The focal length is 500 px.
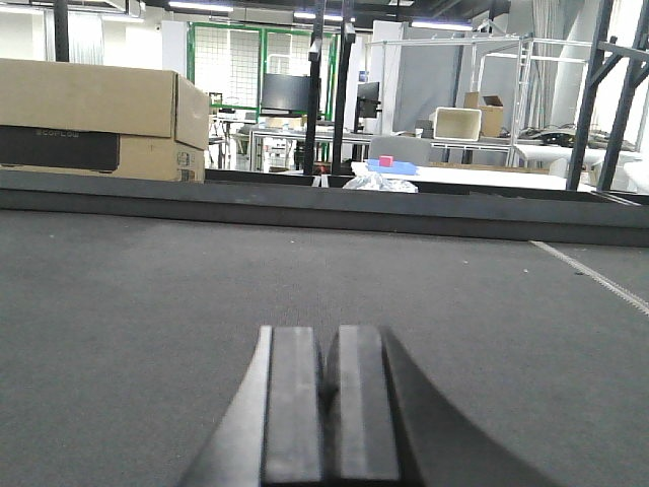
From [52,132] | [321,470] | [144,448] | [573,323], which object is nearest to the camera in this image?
[321,470]

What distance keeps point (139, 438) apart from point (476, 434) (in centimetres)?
32.9

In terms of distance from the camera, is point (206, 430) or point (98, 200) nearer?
point (206, 430)

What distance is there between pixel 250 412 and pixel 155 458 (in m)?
0.288

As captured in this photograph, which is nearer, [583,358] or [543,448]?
[543,448]

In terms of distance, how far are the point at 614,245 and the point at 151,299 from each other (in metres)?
0.925

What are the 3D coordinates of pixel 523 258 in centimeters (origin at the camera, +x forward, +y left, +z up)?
(88.1, -34.8, -5.5)

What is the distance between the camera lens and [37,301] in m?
0.575

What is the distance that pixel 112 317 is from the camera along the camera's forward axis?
1.775ft

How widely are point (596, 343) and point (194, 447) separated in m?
0.441

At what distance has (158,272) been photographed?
693mm

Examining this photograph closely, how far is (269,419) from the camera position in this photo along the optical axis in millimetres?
85

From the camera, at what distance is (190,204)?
1.053m

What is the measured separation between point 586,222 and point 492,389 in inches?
28.38

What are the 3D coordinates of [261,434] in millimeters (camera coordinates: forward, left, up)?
(81, 10, -33)

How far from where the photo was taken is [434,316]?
0.596 m

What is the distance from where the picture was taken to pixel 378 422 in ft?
0.276

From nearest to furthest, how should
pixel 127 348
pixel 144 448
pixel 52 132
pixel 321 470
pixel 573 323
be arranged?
pixel 321 470, pixel 144 448, pixel 127 348, pixel 573 323, pixel 52 132

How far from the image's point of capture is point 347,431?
3.24 inches

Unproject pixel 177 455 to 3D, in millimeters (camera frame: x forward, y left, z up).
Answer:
(336, 96, -151)

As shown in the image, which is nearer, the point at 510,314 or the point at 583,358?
the point at 583,358

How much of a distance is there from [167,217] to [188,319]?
557 millimetres

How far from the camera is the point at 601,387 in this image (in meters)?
0.465
